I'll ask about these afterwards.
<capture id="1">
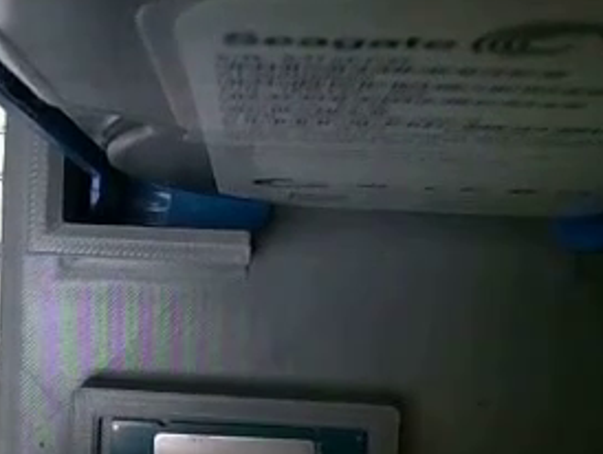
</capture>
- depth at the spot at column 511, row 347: 7 inches
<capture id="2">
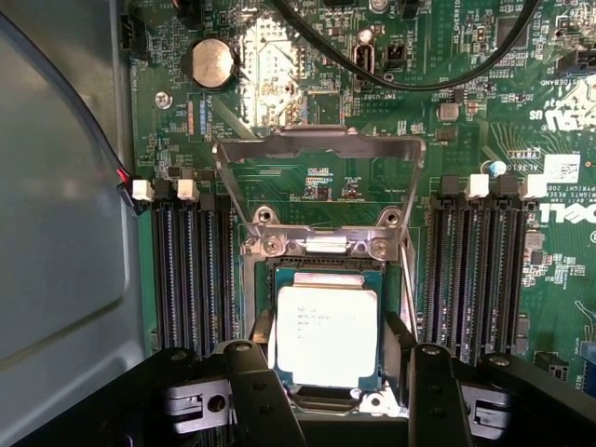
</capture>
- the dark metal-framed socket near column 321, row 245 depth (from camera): 6 inches
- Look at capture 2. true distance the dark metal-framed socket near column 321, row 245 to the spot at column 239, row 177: 2 inches
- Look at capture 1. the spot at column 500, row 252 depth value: 7 inches
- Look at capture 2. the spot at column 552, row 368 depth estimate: 6 inches
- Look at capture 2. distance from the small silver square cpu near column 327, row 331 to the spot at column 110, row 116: 5 inches
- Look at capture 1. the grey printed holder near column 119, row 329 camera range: 6 inches
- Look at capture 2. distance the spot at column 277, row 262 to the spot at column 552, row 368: 5 inches
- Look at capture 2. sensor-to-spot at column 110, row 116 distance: 6 inches
